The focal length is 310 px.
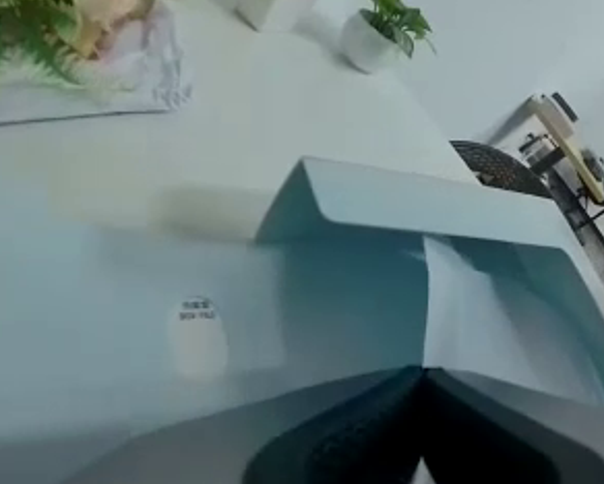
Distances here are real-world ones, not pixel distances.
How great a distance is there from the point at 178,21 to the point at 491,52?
744 millimetres

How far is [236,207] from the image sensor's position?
0.502 feet

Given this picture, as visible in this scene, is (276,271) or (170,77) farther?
(170,77)

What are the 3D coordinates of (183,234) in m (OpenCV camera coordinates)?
(-0.049, -0.003, 0.135)

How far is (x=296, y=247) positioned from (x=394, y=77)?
0.258 metres

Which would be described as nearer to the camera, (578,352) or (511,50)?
(578,352)

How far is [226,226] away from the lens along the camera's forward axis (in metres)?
0.146

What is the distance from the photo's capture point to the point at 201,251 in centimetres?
13.5

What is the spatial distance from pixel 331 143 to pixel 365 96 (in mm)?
86

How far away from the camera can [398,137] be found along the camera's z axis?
251 millimetres

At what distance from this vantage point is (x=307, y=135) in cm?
20.0

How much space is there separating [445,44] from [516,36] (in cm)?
29.0

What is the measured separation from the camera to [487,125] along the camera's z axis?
1.183 meters

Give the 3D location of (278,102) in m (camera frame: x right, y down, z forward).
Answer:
(-0.019, -0.091, 0.203)

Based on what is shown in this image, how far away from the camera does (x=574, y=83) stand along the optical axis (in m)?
1.277

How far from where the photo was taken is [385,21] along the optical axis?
0.765 feet

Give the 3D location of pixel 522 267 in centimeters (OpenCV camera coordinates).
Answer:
(14.7, 2.0, 17.7)

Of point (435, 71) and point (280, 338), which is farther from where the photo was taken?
point (435, 71)

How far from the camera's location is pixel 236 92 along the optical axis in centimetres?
19.0

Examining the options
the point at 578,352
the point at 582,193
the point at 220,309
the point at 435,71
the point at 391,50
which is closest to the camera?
the point at 220,309

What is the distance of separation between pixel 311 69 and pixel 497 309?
230 mm

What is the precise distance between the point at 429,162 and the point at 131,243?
233 mm

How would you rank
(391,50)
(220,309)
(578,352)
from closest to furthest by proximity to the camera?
(220,309), (578,352), (391,50)
